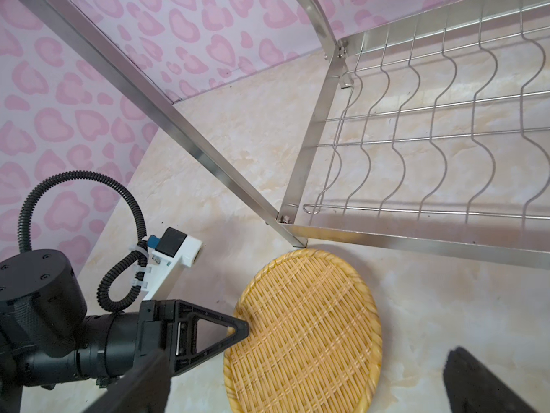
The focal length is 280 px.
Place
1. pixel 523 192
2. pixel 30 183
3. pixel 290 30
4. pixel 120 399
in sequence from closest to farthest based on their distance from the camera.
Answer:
pixel 120 399 < pixel 523 192 < pixel 290 30 < pixel 30 183

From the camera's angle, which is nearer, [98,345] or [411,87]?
[98,345]

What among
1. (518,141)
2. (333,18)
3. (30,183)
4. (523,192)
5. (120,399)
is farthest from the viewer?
(30,183)

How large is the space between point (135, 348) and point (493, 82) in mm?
468

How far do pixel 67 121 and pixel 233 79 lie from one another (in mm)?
405

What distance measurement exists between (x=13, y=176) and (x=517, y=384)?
2.880 ft

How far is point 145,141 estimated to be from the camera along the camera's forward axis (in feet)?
2.859

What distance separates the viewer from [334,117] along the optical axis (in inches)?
17.37

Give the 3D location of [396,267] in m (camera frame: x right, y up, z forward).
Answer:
(0.127, -0.059, 0.280)

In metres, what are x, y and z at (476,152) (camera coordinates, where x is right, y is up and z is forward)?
(0.220, 0.054, 0.284)

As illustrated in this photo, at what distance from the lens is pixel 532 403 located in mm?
183

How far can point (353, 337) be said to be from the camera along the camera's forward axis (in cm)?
25.9

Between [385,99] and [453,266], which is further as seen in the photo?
[385,99]

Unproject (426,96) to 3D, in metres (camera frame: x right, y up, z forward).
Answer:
(0.204, 0.137, 0.356)

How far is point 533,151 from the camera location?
25.2 centimetres

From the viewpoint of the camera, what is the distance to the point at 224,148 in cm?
57.9

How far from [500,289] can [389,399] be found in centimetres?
13.0

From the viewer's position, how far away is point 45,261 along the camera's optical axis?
26.8cm

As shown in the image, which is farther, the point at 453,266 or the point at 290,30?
the point at 290,30

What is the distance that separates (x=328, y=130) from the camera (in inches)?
17.07

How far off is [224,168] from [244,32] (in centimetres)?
49.4

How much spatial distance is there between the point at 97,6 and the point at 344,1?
0.577 meters

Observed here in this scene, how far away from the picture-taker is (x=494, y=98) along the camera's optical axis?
296mm
